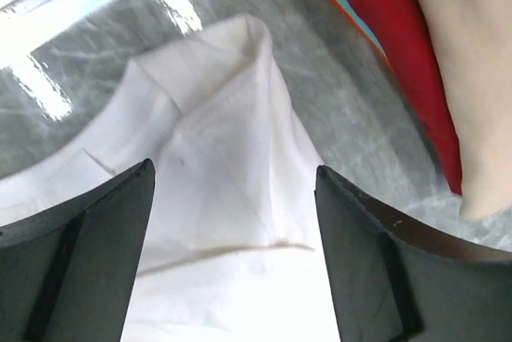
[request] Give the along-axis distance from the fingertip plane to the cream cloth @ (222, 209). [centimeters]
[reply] 3.6
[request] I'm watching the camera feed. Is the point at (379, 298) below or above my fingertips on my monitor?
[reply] below
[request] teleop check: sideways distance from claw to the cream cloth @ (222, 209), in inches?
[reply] left 0.5
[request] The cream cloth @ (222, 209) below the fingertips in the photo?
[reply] yes
